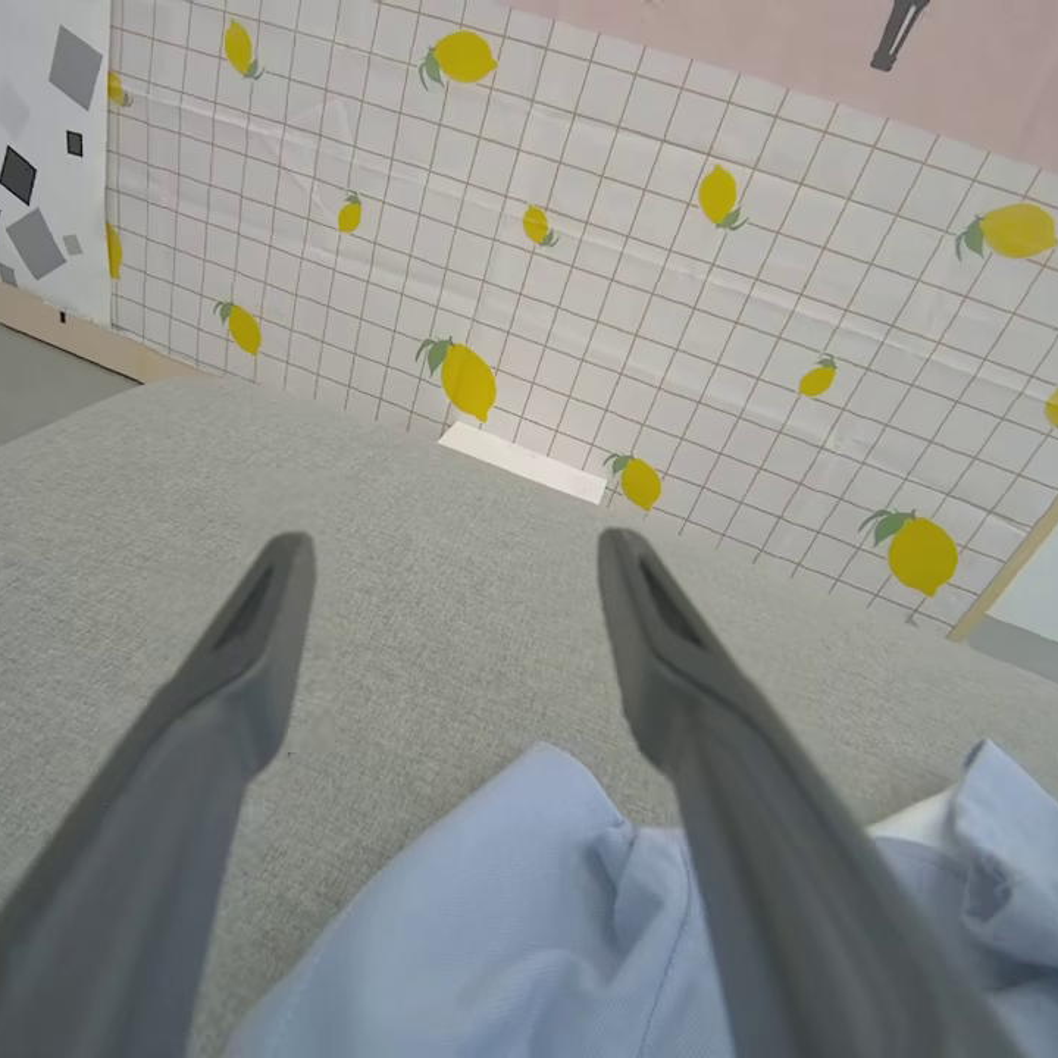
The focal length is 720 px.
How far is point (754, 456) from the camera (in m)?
0.859
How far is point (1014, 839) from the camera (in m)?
0.238
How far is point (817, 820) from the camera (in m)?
0.060
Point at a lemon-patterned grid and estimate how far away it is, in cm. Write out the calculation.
Pixel: (654, 321)
Opposite edges: (560, 458), (697, 63)
Size in the image = √((697 − 560)² + (458 − 63)²) = 418 px
Real size ≈ 45.8 cm
Depth = focal length × real size / size in the image = 720 × 45.8 / 418 = 78.9 cm
